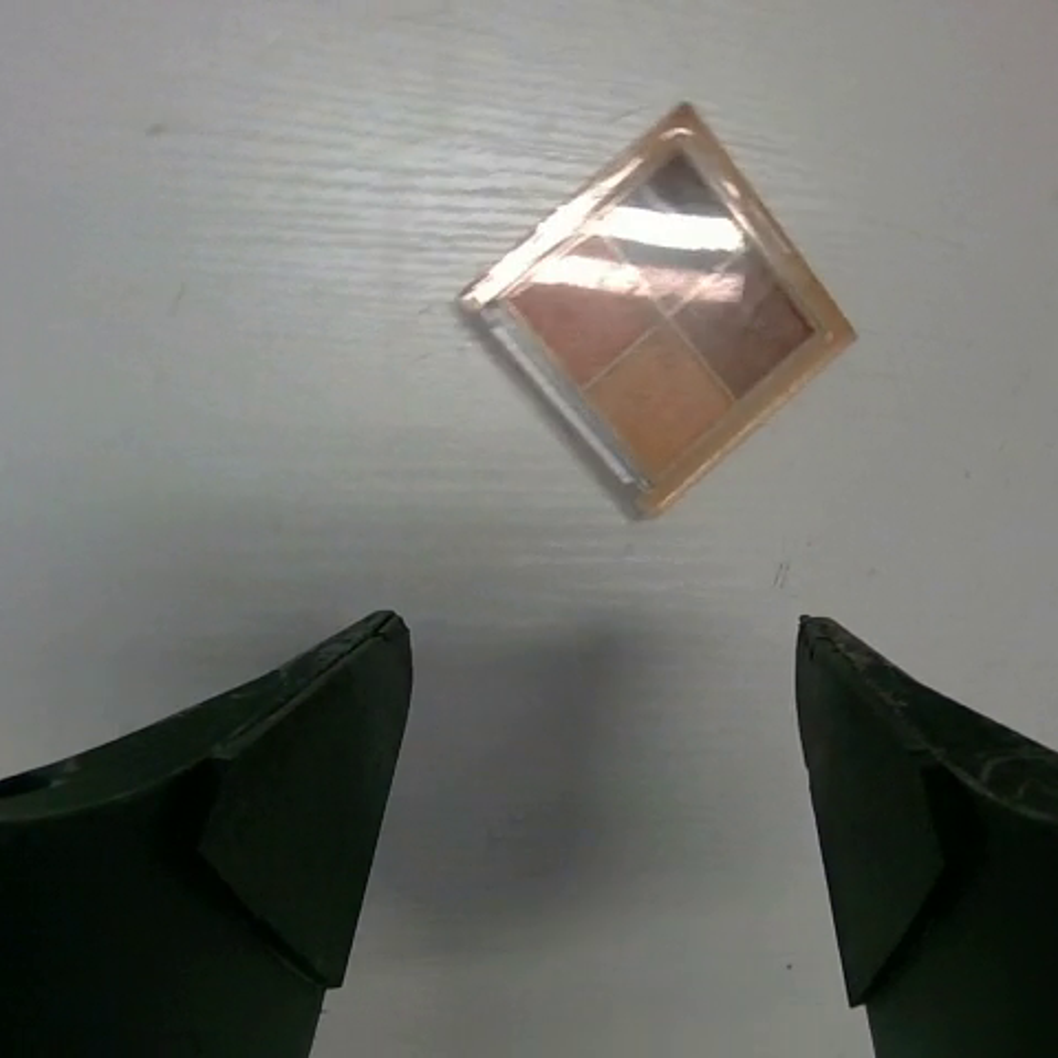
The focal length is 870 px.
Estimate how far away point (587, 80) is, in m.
0.194
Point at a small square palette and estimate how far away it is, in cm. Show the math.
Location: (660, 309)
Opposite edges: (572, 201), (759, 422)
Span in the image = sqrt((759 - 572)^2 + (422 - 201)^2) = 289 px
Real span: about 6.8 cm
Distance from the camera = focal length * real span / span in the image = 870 * 6.8 / 289 = 20.5 cm
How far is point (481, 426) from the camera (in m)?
0.201
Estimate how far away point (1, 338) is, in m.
0.178
